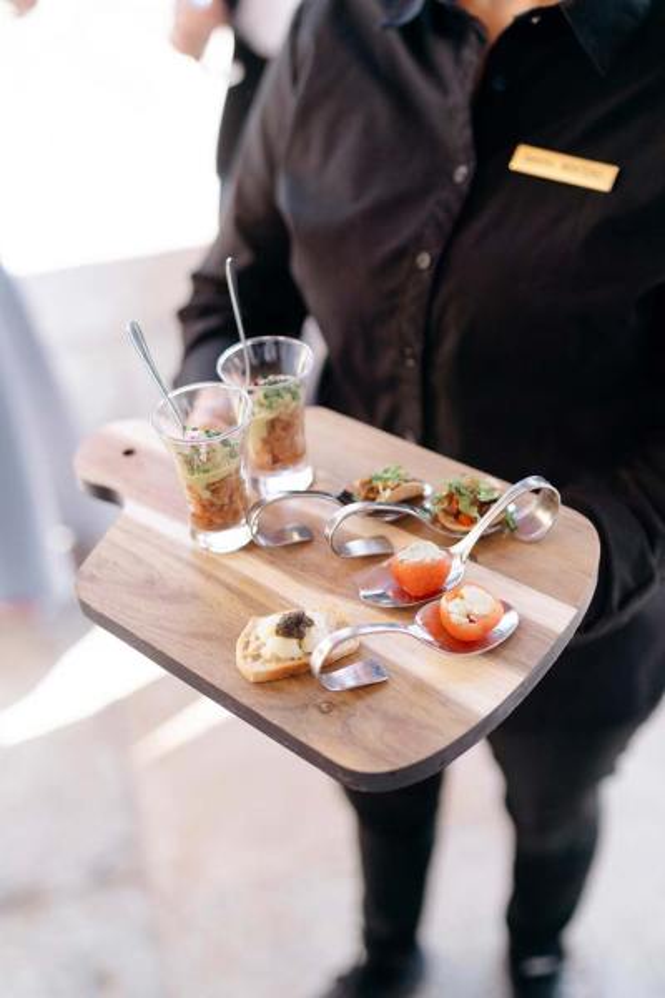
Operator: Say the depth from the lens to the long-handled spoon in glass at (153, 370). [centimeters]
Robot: 72.4 cm
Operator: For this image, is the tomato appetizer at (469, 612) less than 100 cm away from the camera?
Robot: yes
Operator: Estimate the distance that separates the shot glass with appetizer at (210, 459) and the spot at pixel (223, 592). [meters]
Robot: 0.074 m
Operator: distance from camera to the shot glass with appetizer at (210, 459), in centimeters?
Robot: 73.6 cm
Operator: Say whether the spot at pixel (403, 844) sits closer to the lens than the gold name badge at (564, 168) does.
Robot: no
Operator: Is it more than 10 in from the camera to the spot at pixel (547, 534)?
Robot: yes
